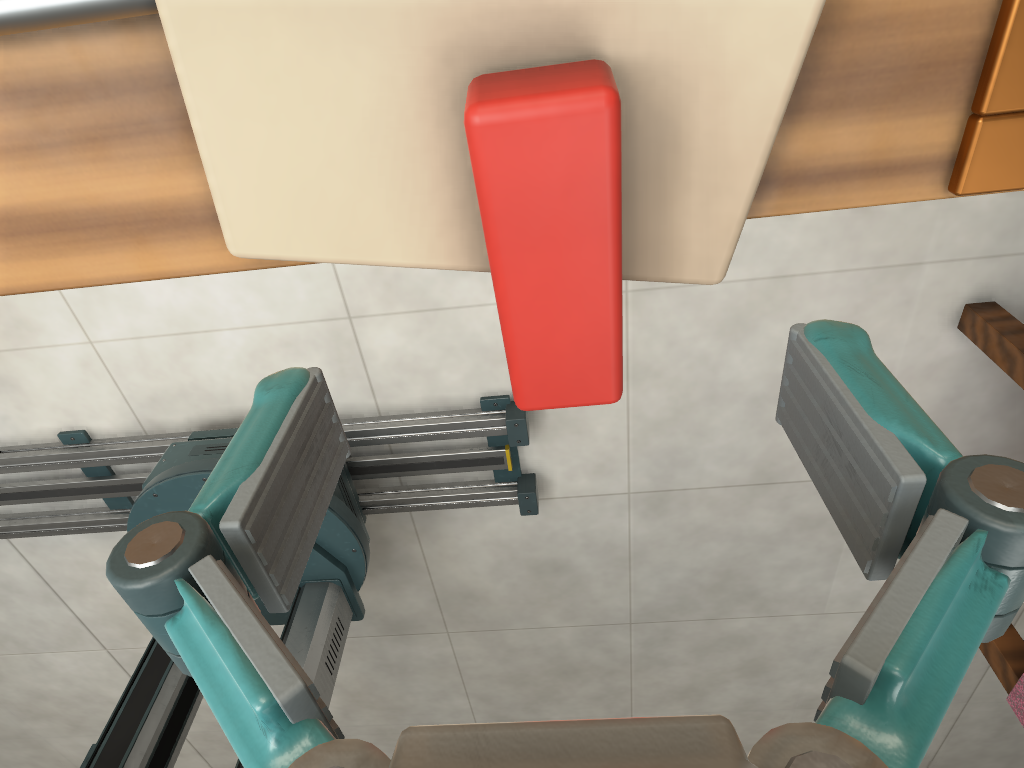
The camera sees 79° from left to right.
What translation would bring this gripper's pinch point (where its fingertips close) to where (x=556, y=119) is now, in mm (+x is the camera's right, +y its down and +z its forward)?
(5, -83, 57)

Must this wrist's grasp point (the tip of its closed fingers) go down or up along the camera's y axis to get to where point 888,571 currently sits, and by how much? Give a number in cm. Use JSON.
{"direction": "down", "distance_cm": 2.9}

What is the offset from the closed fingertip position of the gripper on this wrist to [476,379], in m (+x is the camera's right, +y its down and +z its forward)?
(-0.078, -0.010, 1.074)

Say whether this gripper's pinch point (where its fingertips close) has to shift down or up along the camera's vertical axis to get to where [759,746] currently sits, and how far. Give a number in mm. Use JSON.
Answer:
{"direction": "down", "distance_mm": 35}

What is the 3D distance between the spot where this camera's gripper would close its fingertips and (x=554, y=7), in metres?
0.140

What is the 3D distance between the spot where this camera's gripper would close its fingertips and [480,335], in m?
1.021

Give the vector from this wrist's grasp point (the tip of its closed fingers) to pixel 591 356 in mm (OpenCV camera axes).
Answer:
(24, -13, 125)

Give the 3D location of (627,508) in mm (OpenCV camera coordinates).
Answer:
(261, 282, 1414)

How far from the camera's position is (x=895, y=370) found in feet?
3.866

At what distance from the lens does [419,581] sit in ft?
5.207

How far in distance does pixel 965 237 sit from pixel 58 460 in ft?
5.790

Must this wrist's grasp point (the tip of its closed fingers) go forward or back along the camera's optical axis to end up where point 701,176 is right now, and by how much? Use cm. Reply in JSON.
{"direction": "forward", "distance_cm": 10.7}

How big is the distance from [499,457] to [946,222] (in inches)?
34.73

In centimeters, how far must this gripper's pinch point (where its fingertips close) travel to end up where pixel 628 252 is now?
14.9

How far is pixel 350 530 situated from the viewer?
1.119 m

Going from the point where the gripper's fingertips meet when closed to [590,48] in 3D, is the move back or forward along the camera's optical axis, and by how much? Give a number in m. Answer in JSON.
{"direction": "forward", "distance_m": 0.075}

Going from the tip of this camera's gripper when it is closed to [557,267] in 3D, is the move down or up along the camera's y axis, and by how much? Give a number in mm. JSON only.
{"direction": "up", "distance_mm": 44}

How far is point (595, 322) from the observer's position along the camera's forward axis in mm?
249

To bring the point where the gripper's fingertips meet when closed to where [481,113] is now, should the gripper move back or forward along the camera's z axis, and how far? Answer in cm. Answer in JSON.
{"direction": "forward", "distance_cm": 5.7}

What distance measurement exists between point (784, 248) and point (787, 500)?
2.028 feet
